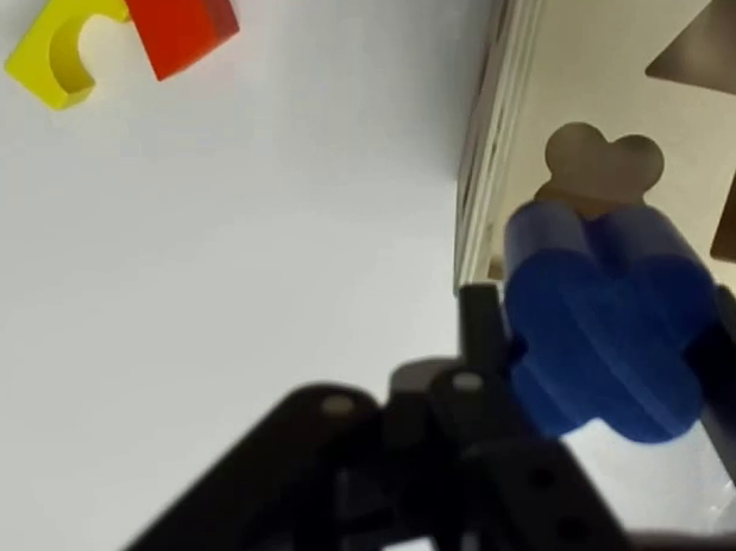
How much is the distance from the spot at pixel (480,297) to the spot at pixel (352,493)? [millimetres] 51
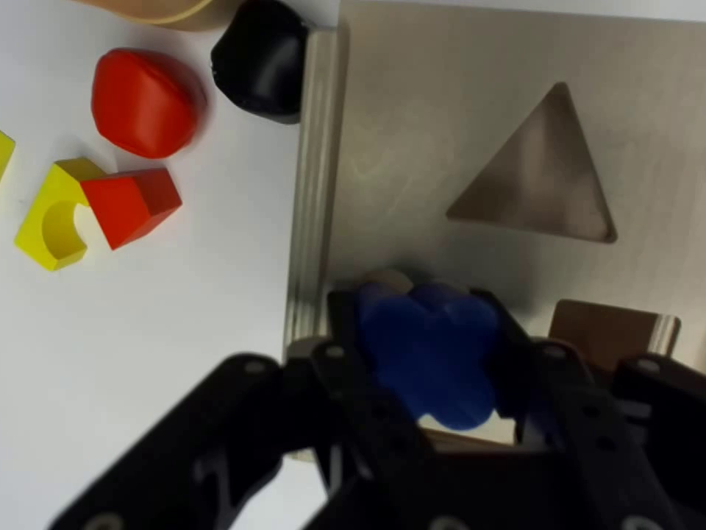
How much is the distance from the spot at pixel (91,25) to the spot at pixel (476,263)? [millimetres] 250
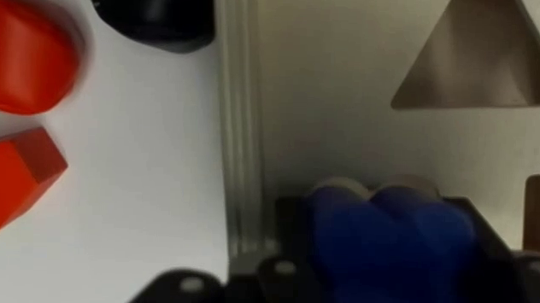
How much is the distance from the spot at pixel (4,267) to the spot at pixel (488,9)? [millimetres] 263
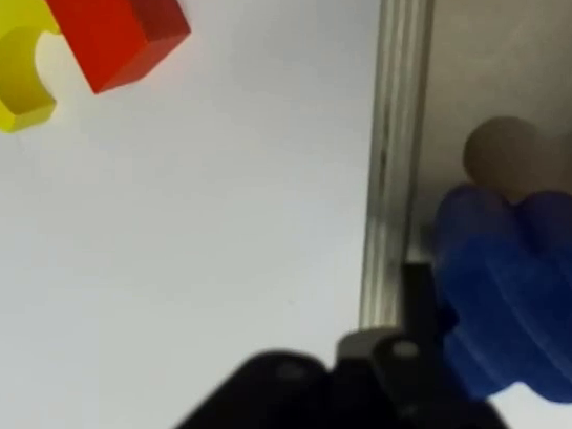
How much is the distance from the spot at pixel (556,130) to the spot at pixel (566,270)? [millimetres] 40
